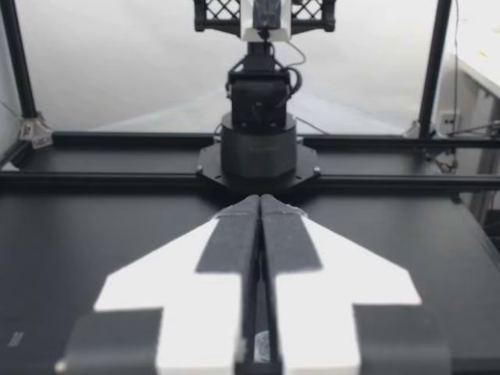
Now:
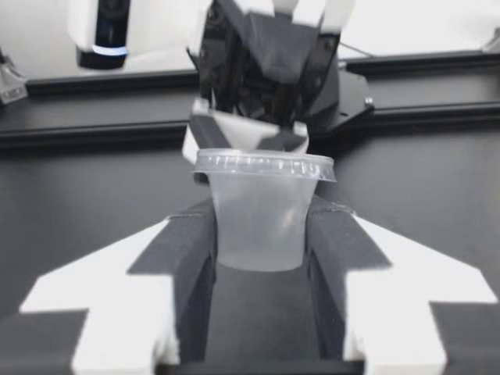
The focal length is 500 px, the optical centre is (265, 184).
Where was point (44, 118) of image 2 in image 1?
[69, 163]
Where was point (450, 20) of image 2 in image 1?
[384, 110]
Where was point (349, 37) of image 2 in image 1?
[308, 115]
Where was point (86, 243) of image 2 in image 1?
[117, 257]
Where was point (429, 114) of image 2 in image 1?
[359, 181]
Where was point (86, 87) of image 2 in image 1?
[100, 141]
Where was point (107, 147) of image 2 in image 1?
[123, 190]
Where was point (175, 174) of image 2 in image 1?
[177, 213]
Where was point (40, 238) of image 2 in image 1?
[82, 252]
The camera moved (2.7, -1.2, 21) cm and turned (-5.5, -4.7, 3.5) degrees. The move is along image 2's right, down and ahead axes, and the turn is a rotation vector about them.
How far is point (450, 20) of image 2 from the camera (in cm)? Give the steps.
Match in image 1: (384, 110)
Lens distortion: small
Without the rotation = (384, 110) rotated by (5.5, 4.7, -3.5) degrees = (425, 49)
Disparity in y = 49 - 20 = 29 px
Pixels from centre = 49 - 184 = -135 px
Depth = (focal length × move down - pixels from centre × move ahead) / disparity = (500 × (-1.2) - (-135) × 21) / 29 = (-600 - (-2835)) / 29 = 2235 / 29 = 77.1 cm
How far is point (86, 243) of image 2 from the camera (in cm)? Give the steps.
Match in image 1: (117, 257)
Lens distortion: small
Without the rotation = (117, 257) rotated by (5.5, 4.7, -3.5) degrees = (165, 215)
Disparity in x = 165 - 86 = 79 px
Pixels from centre = 165 - 265 = -100 px
Depth = (focal length × move right - pixels from centre × move ahead) / disparity = (500 × 2.7 - (-100) × 21) / 79 = (1350 - (-2100)) / 79 = 3450 / 79 = 43.7 cm
